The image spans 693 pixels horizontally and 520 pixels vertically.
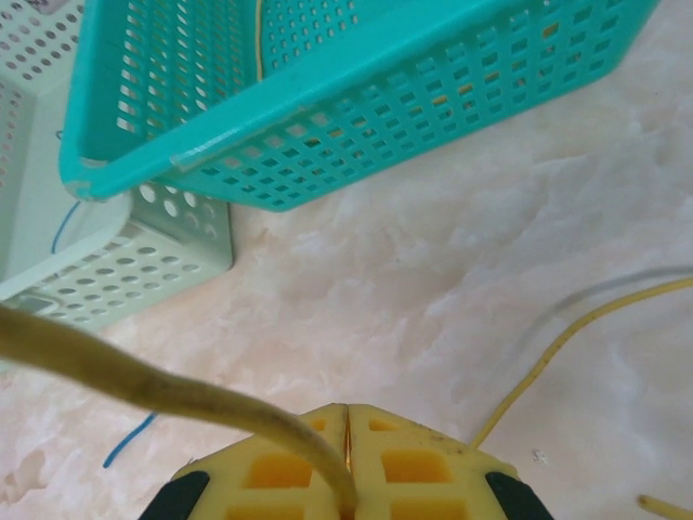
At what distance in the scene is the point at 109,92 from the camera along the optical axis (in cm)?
19.1

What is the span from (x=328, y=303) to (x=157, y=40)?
171 mm

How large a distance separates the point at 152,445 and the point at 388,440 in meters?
0.211

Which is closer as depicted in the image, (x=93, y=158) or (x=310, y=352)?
(x=93, y=158)

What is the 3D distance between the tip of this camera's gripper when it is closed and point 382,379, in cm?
10.1

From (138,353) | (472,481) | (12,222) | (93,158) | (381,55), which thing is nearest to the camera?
(472,481)

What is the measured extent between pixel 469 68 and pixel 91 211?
0.310 meters

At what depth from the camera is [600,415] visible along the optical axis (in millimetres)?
152

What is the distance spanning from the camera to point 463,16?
0.355 feet

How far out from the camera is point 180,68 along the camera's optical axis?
0.237 meters

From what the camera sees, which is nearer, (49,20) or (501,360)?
(501,360)

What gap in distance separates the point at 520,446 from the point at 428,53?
14.4 centimetres

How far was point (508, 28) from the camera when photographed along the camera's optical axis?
135mm

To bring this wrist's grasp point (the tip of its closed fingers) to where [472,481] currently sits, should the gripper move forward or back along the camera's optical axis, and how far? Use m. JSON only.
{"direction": "back", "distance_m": 0.032}

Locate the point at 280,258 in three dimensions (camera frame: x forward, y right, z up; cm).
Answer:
(24.0, -3.7, 0.4)

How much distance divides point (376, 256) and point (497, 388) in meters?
0.083

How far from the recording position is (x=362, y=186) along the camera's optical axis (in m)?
0.233

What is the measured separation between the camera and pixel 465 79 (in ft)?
0.517

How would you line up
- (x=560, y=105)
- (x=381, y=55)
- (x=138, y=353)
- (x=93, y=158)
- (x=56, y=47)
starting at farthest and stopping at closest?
(x=56, y=47), (x=138, y=353), (x=560, y=105), (x=93, y=158), (x=381, y=55)

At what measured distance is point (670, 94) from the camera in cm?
17.9

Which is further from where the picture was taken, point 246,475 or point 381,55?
point 381,55

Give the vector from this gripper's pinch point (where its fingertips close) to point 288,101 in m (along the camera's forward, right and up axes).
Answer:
(0.030, -0.018, 0.083)

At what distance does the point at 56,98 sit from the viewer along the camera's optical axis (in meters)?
0.435

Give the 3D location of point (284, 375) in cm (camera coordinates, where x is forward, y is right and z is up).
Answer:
(21.5, -3.1, -5.6)

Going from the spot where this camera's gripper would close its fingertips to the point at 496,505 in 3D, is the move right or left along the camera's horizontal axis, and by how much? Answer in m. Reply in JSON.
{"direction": "right", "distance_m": 0.019}

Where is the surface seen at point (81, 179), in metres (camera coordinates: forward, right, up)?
(0.158, -0.099, 0.032)

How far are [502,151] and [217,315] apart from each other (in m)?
0.178
